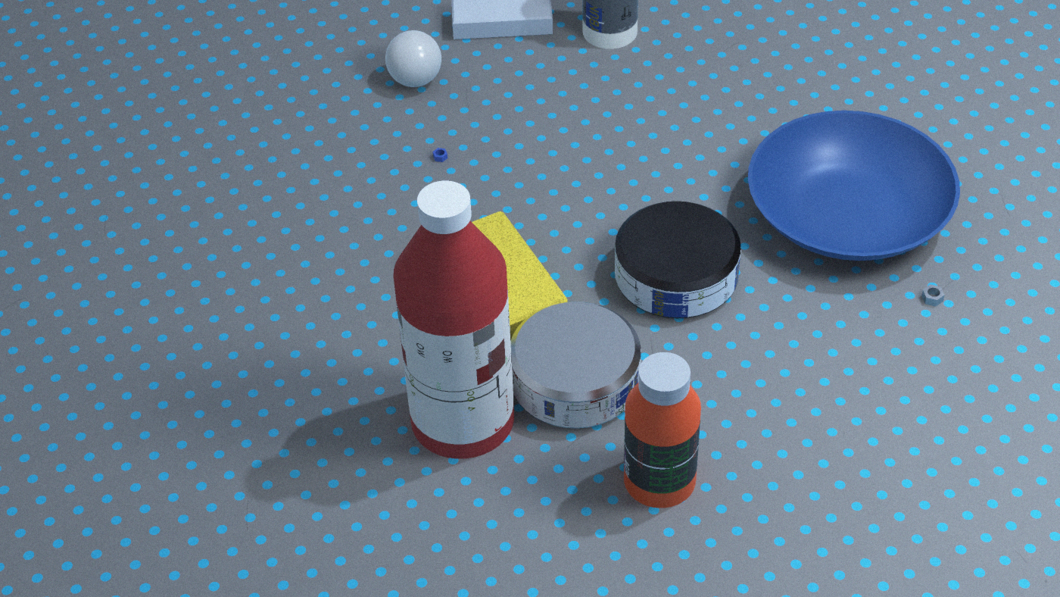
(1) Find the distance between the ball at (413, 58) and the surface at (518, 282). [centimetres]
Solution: Roughly 23.7 centimeters.
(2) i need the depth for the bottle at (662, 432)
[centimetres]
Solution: 105.0 centimeters, roughly.
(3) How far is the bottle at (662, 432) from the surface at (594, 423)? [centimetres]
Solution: About 9.8 centimeters, straight-line.
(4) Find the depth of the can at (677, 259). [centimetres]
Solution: 119.8 centimeters or so.
